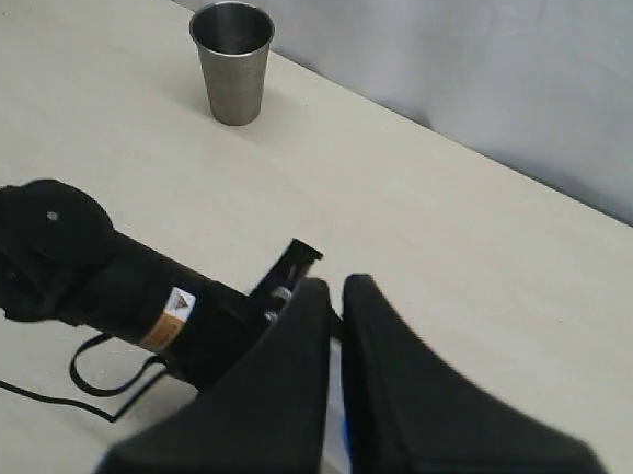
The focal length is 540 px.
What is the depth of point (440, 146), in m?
0.71
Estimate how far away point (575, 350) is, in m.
0.56
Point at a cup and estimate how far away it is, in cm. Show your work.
Pixel: (231, 31)
Opposite edges: (224, 1), (256, 117)
Size in pixels = √((256 - 224)² + (117 - 1)²) = 120 px
True size ≈ 14.1 cm
Distance from the camera = focal length × true size / size in pixels = 540 × 14.1 / 120 = 63.5 cm
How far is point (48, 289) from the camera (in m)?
0.29
